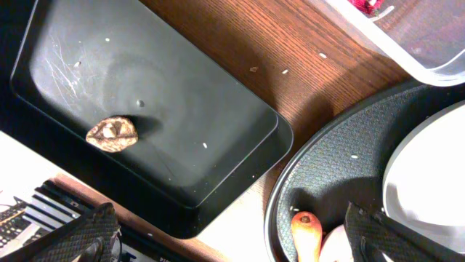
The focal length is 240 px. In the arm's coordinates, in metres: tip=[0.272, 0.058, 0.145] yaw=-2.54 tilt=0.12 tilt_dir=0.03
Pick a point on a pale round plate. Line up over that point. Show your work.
Pale round plate: pixel (423, 180)
Going straight down, the gripper lands at: (247, 107)
Error right in the picture ~ 0.191 m
Error up in the picture ~ -0.075 m
Picture right, in the arm's axes = (cos(yaw), sin(yaw)) = (cos(-2.54), sin(-2.54)) = (-0.824, -0.566)
Picture up, in the arm's axes = (-sin(yaw), cos(yaw)) = (0.566, -0.824)
Move = error right * picture right + error up * picture up = 0.191 * (-0.824, -0.566) + (-0.075) * (0.566, -0.824) = (-0.200, -0.046) m
Target = tip + move = (0.272, 0.058) + (-0.200, -0.046) = (0.072, 0.012) m
Length of the move = sqrt((-0.200)**2 + (-0.046)**2) = 0.205 m
Already lined up (within 0.02 m)? 0.205 >= 0.02, so no
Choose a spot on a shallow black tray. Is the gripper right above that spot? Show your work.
Shallow black tray: pixel (331, 175)
Going straight down, the gripper lands at: (247, 107)
Error right in the picture ~ 0.095 m
Error up in the picture ~ -0.076 m
Picture right, in the arm's axes = (cos(yaw), sin(yaw)) = (cos(-2.54), sin(-2.54)) = (-0.824, -0.566)
Picture up, in the arm's axes = (-sin(yaw), cos(yaw)) = (0.566, -0.824)
Move = error right * picture right + error up * picture up = 0.095 * (-0.824, -0.566) + (-0.076) * (0.566, -0.824) = (-0.121, 0.009) m
Target = tip + move = (0.272, 0.058) + (-0.121, 0.009) = (0.151, 0.067) m
Length of the move = sqrt((-0.121)**2 + 0.009**2) = 0.121 m
Lined up (within 0.02 m)? 0.121 >= 0.02, so no
